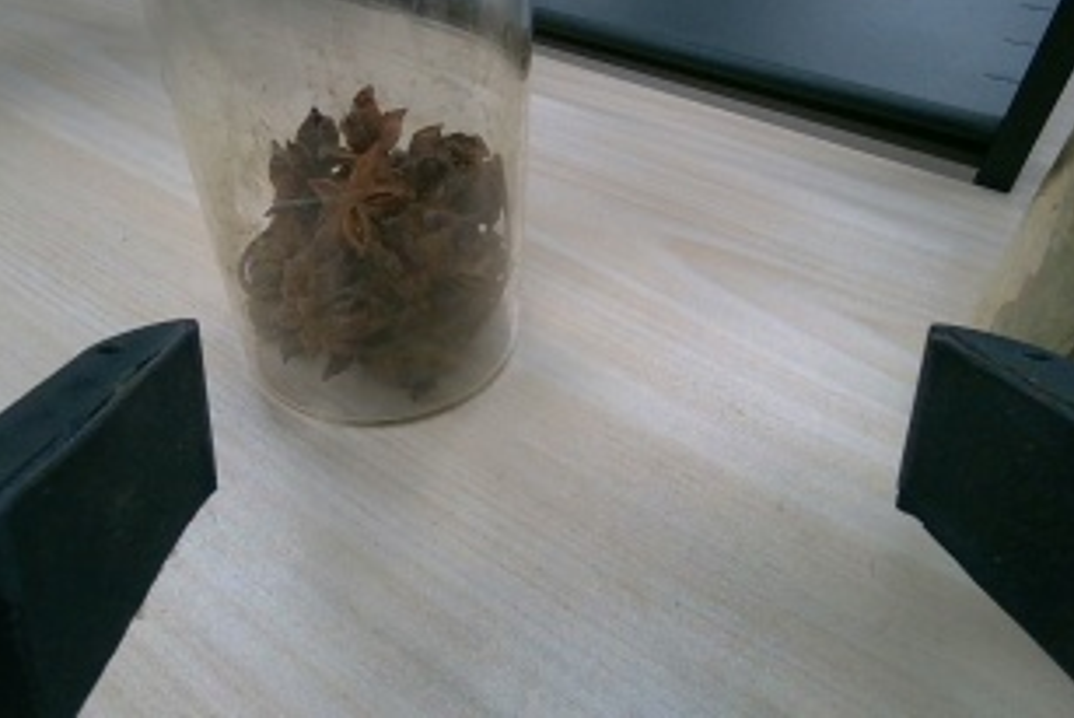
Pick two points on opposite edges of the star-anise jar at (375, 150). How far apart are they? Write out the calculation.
Actual size ≈ 5.9 cm
Edges: (187, 150), (523, 150)
Size in the image = 523 - 187 = 336 px
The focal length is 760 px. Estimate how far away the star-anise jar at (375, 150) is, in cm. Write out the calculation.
Distance = focal length × actual size / size in the image = 760 × 5.9 / 336 = 13.3 cm
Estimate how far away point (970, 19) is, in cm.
30.9
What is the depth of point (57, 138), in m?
0.25
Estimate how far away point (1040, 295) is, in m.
0.12
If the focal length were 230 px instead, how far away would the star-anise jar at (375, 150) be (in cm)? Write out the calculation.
Distance = focal length × actual size / size in the image = 230 × 5.9 / 336 = 4.0 cm
